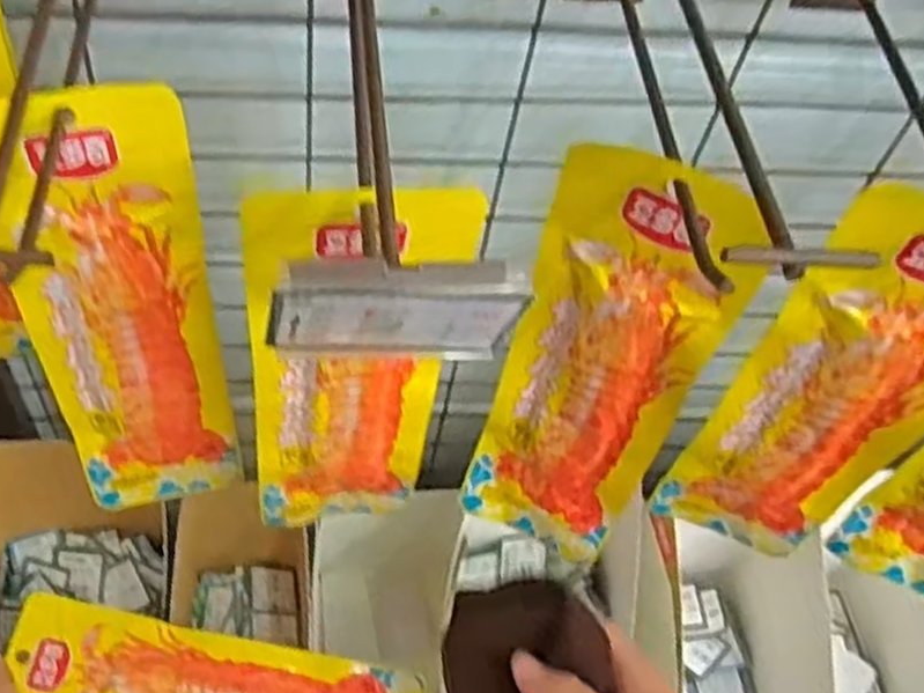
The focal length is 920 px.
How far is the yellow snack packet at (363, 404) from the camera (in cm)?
36.7
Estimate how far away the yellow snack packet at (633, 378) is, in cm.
37.8
